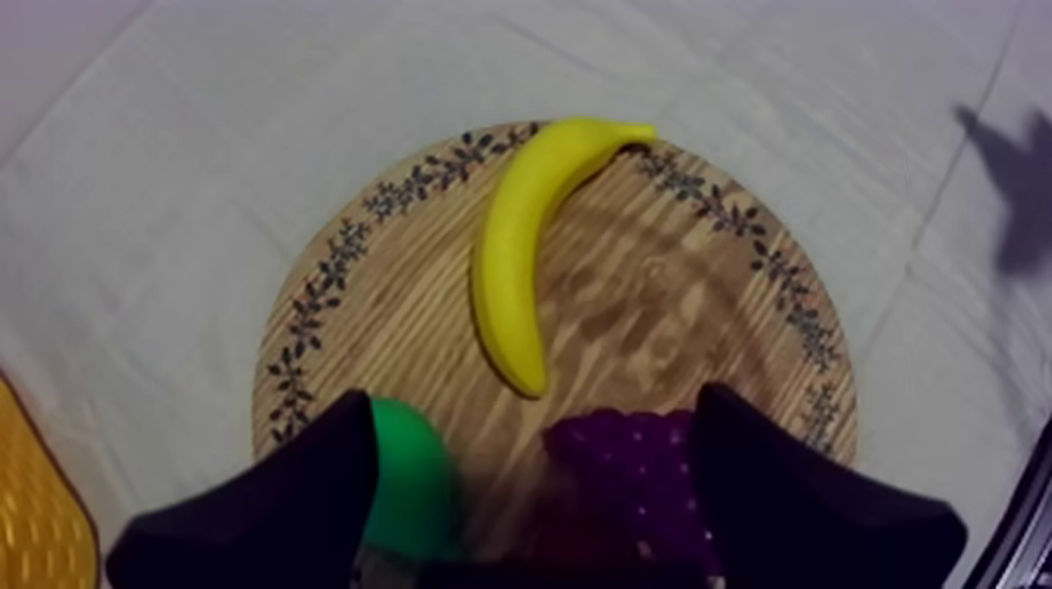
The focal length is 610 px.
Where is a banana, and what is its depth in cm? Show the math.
Location: (517, 235)
Opposite edges: (488, 361), (592, 119)
Apparent size = √((592 − 488)² + (361 − 119)²) = 263 px
Real size ≈ 14.5 cm
Distance from the camera = focal length × real size / apparent size = 610 × 14.5 / 263 = 33.6 cm
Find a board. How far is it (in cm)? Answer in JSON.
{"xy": [658, 329], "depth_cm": 32.0}
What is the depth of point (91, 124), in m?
0.376
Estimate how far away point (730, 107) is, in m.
0.363
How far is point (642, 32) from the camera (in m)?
0.385
